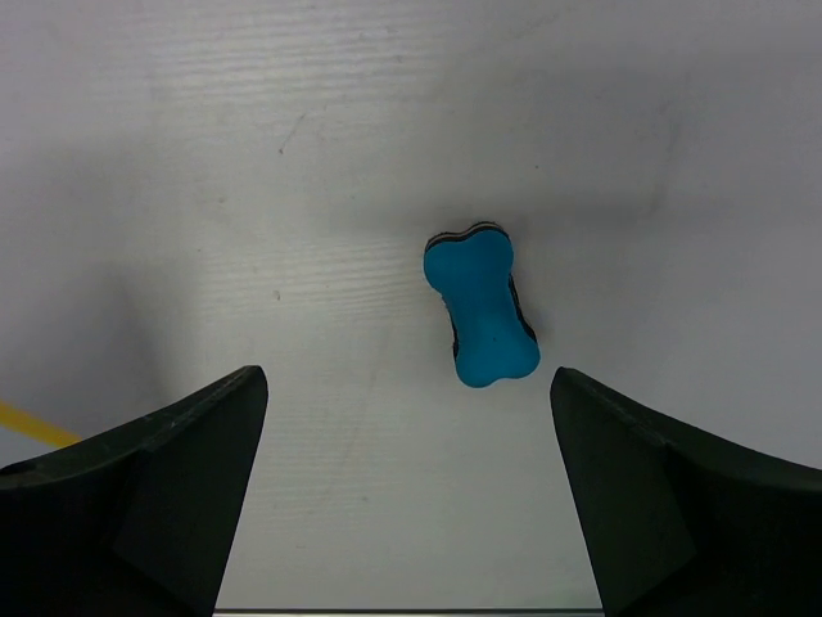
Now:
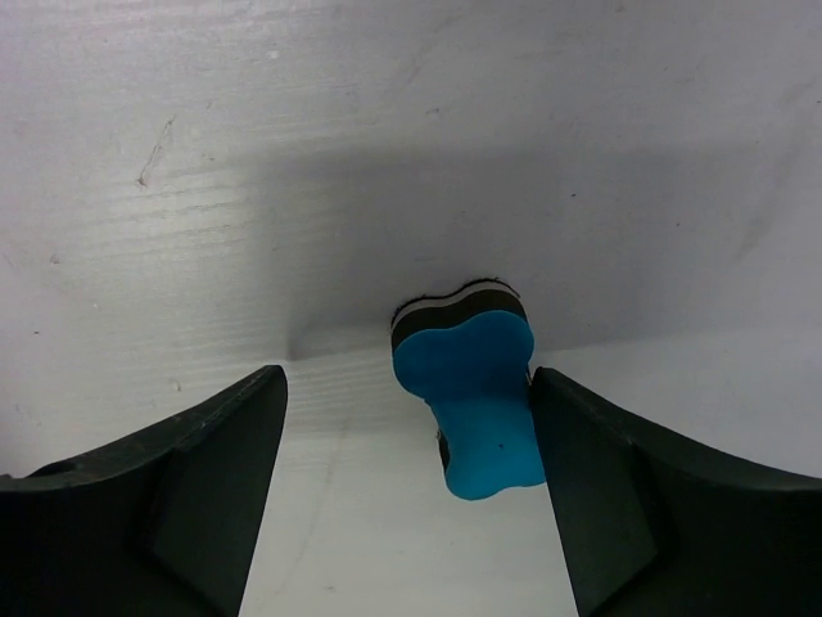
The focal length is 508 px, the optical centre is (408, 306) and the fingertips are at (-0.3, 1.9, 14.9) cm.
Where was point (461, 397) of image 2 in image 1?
[466, 295]
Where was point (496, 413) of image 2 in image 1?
[491, 310]
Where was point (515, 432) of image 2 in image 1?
[504, 328]
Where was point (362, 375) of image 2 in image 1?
[401, 290]
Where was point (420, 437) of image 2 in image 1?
[441, 349]
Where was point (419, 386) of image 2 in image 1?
[439, 283]
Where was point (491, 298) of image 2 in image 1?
[487, 227]
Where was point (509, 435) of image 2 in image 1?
[500, 330]
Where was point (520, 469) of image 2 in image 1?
[510, 363]
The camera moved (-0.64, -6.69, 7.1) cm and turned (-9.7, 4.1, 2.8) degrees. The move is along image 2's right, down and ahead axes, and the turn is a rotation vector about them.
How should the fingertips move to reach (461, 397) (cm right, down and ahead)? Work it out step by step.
Same point in image 1: (466, 295)
Lens distortion: small
Without the rotation = (466, 295) rotated by (9.7, -4.1, -2.8) degrees = (427, 206)
Disparity in y = 206 - 397 = -191 px
Pixels from centre = 206 - 306 = -100 px
Depth = (focal length × move down - pixels from centre × move ahead) / disparity = (508 × (-6.69) - (-100) × 7.1) / (-191) = (-3398.52 - (-710)) / (-191) = -2688.52 / (-191) = 14.1 cm
Right of the camera = (x - centre x) × depth / focal length = (461 - 408) × 14.1 / 508 = 1.5 cm
Down from the camera = (y - centre y) × depth / focal length = (397 - 306) × 14.1 / 508 = 2.5 cm
Offset = (right, down, depth) - fingertips = (1.5, 2.5, 14.1) - (-0.3, 1.9, 14.9) = (1.8, 0.6, -0.8) cm
Between the fingers? yes
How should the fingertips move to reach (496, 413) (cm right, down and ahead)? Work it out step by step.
Same point in image 1: (491, 310)
Lens distortion: small
Without the rotation = (491, 310) rotated by (9.7, -4.1, -2.8) degrees = (453, 220)
Disparity in y = 220 - 413 = -193 px
Pixels from centre = 220 - 306 = -86 px
Depth = (focal length × move down - pixels from centre × move ahead) / disparity = (508 × (-6.69) - (-86) × 7.1) / (-193) = (-3398.52 - (-610.6)) / (-193) = -2787.92 / (-193) = 14.4 cm
Right of the camera = (x - centre x) × depth / focal length = (496 - 408) × 14.4 / 508 = 2.5 cm
Down from the camera = (y - centre y) × depth / focal length = (413 - 306) × 14.4 / 508 = 3.0 cm
Offset = (right, down, depth) - fingertips = (2.5, 3.0, 14.4) - (-0.3, 1.9, 14.9) = (2.8, 1.1, -0.5) cm
Between the fingers? maybe
